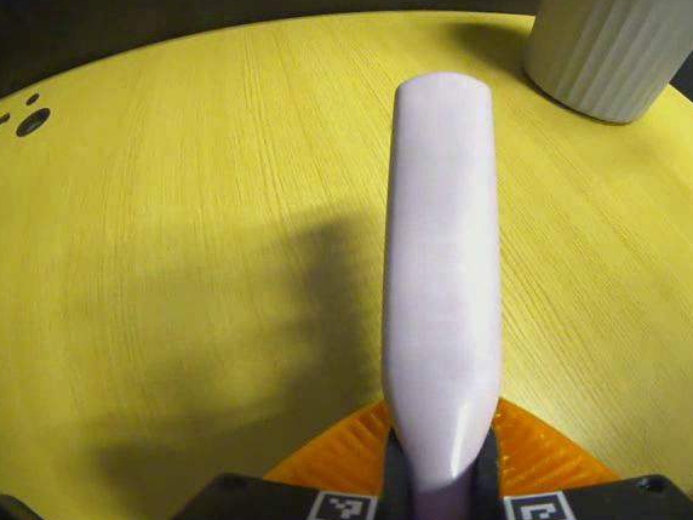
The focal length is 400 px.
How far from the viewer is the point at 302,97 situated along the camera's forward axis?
1.079 feet

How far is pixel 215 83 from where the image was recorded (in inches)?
13.47

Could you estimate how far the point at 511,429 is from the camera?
0.351 ft

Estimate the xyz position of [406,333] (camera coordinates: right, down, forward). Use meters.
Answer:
(0.017, 0.025, 0.111)

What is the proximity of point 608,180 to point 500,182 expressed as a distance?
0.367ft

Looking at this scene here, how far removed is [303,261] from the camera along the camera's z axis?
0.24m

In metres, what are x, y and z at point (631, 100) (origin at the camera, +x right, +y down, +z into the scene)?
(0.294, -0.190, 0.292)

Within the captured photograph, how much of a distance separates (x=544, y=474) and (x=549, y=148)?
1.044 ft

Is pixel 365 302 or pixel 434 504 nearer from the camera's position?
pixel 434 504

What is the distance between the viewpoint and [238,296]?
0.754ft

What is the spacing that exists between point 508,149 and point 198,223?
0.26 m

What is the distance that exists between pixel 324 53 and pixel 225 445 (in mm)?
413

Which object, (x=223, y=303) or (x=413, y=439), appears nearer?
(x=413, y=439)

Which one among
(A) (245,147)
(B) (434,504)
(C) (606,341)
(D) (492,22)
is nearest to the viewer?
(B) (434,504)

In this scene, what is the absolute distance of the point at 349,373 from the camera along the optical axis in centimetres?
20.5

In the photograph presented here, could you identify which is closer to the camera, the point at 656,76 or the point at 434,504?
the point at 434,504

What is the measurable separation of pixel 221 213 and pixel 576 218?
264 mm

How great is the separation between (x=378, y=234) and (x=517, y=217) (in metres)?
0.10

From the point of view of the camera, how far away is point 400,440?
0.354 ft

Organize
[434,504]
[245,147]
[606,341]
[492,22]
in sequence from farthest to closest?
1. [492,22]
2. [245,147]
3. [606,341]
4. [434,504]

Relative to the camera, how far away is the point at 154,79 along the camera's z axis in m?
0.35

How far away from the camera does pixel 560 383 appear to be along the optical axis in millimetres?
196

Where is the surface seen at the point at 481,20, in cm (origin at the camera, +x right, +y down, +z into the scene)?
(17.9, -39.8, 43.9)
